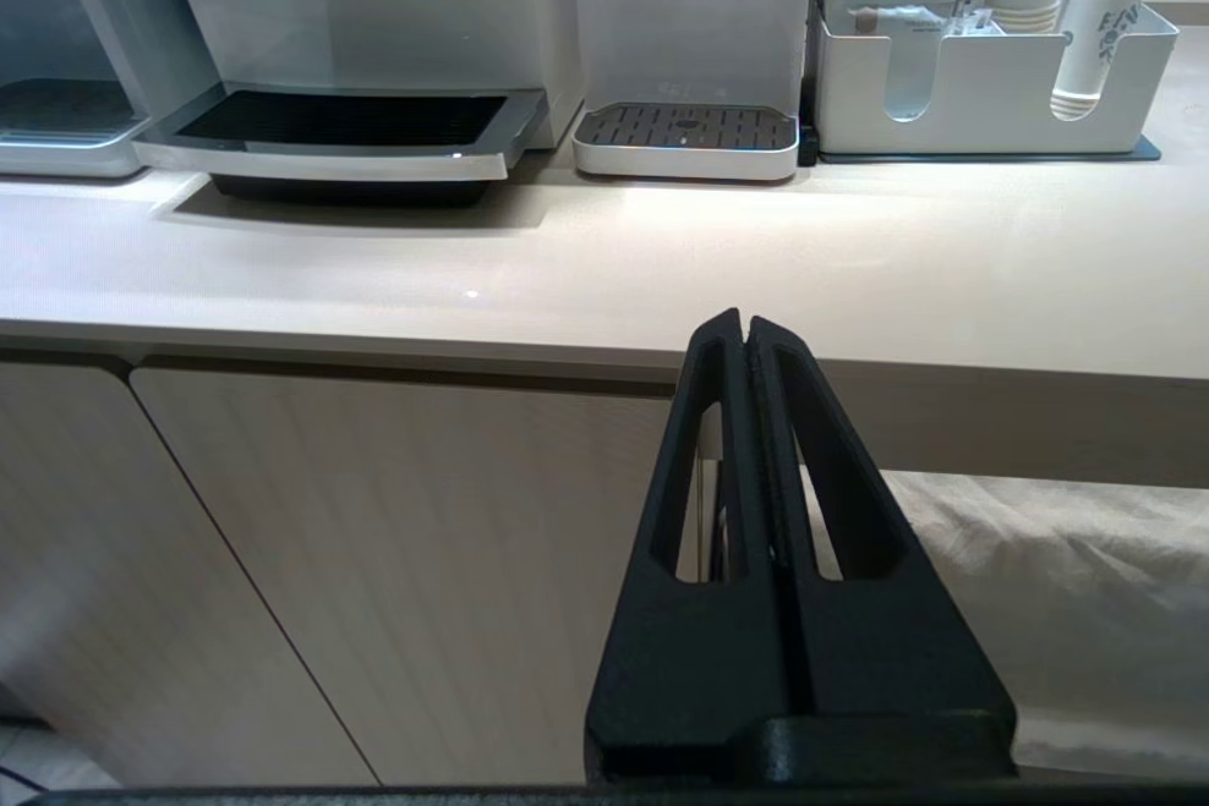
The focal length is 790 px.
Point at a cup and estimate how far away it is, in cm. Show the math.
Position in the image: (1101, 9)
Edge pixels: (1061, 17), (1118, 38)
Span in the image = √((1118 − 1061)² + (38 − 17)²) = 61 px
Physical span ≈ 4.8 cm
Distance = focal length × physical span / span in the image = 790 × 4.8 / 61 = 62.2 cm
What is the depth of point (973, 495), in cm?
80.3
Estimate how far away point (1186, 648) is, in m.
0.778
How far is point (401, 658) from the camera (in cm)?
78.0
